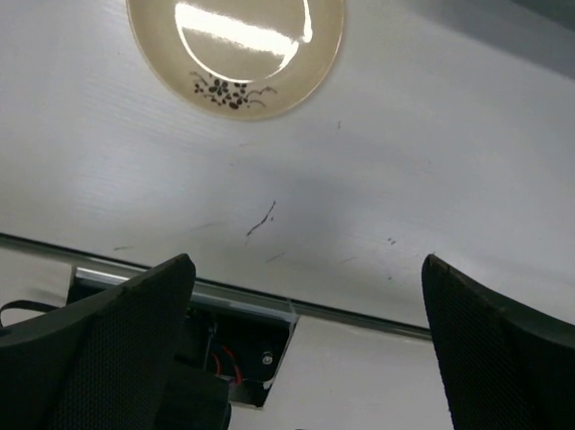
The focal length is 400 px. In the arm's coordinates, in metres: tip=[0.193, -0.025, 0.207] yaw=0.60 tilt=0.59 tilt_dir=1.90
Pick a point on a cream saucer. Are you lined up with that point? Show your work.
Cream saucer: at (242, 43)
Spot straight below the gripper: (275, 164)
Gap right in the picture ≈ -0.022 m
Gap up in the picture ≈ 0.094 m
Picture right, in the arm's axes = (cos(yaw), sin(yaw)) = (cos(0.60), sin(0.60)) = (0.825, 0.565)
Picture up, in the arm's axes = (-sin(yaw), cos(yaw)) = (-0.565, 0.825)
Move = gap right × picture right + gap up × picture up = -0.022 × (0.825, 0.565) + 0.094 × (-0.565, 0.825) = (-0.071, 0.065) m
Goal = tip + move = (0.193, -0.025) + (-0.071, 0.065) = (0.122, 0.040) m
Distance to move = √((-0.071)² + 0.065²) = 0.096 m
Lined up (within 0.02 m)? 0.096 ≥ 0.02, so no
